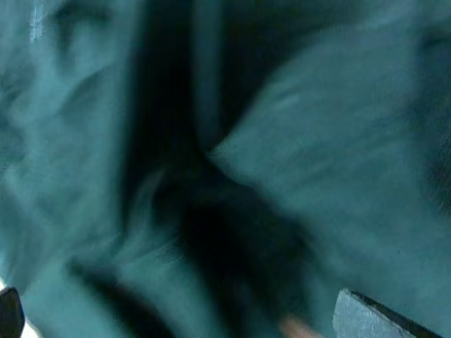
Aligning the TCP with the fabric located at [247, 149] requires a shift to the right.
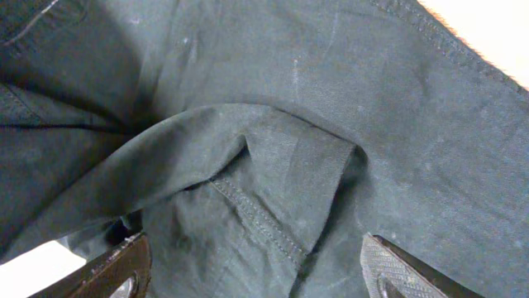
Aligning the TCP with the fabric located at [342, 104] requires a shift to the right.
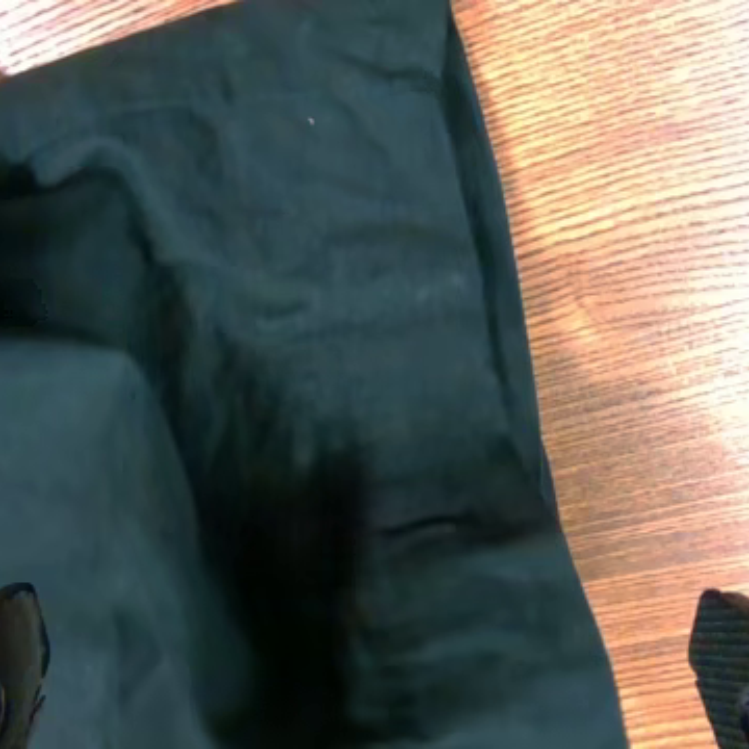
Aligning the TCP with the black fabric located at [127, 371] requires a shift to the left.
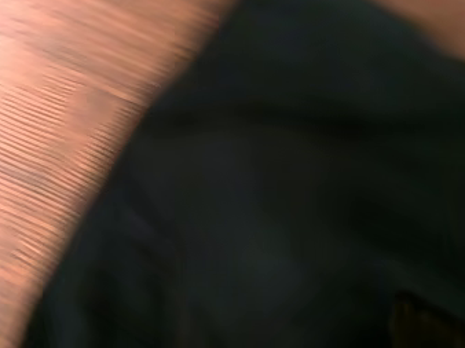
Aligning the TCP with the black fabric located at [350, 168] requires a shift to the right.
